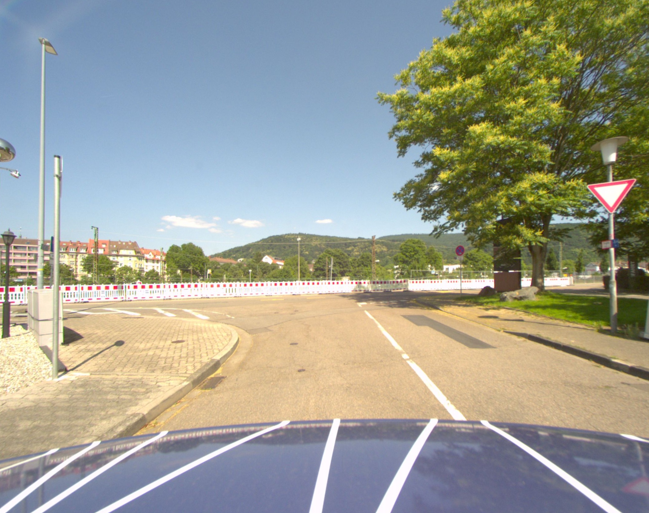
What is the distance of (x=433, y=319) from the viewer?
1051 cm

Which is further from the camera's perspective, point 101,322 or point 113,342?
point 101,322

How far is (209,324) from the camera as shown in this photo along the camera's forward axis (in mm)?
10782

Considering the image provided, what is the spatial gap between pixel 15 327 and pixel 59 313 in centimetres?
473

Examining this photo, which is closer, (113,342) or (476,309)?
(113,342)

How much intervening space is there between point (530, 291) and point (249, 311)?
41.3 feet

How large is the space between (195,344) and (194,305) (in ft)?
34.5

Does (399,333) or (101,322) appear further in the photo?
(101,322)

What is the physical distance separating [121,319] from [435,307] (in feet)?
43.7

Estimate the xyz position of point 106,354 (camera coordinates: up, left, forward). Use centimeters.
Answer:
(-200, 441, 593)

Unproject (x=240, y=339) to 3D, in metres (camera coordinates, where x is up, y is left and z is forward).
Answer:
(-2.30, 2.29, 7.91)

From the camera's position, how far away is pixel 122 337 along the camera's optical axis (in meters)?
7.74

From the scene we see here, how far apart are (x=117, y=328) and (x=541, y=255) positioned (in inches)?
676

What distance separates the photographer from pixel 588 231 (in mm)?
13649

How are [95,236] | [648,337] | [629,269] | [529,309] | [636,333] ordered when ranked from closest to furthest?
[648,337] < [636,333] < [529,309] < [629,269] < [95,236]

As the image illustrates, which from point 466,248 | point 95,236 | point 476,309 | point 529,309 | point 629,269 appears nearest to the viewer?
point 529,309

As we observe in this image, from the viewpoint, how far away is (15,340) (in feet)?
22.2

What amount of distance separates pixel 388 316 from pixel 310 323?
11.8ft

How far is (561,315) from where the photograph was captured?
28.7 feet

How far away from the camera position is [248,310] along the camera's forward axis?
550 inches

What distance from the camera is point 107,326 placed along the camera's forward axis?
31.5 ft

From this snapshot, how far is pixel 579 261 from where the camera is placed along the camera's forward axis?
48.7m

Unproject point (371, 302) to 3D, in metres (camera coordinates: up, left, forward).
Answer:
(-2.82, -2.88, 17.03)
